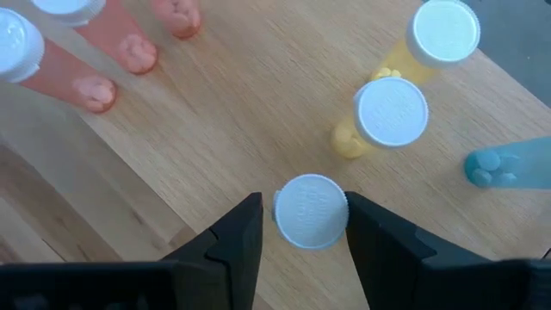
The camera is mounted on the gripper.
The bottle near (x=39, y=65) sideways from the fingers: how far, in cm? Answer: Left by 10.6 centimetres.
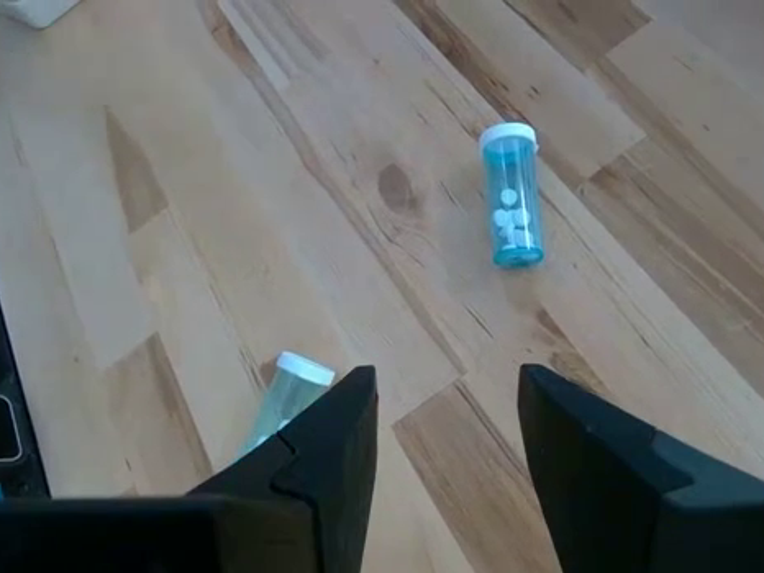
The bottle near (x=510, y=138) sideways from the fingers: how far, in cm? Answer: Right by 3.6 centimetres.
